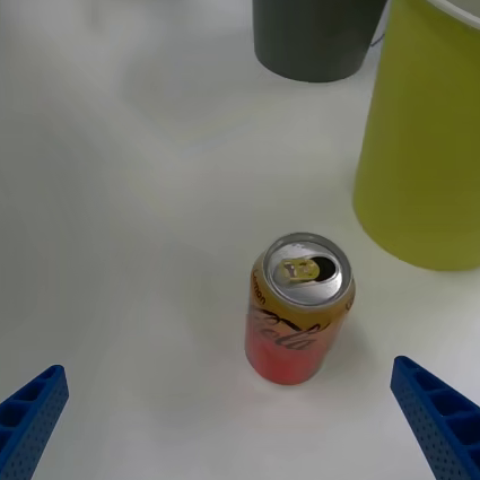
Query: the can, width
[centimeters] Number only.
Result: 6.2
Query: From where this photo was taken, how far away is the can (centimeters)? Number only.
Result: 25.7
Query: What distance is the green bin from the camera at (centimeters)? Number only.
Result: 30.9
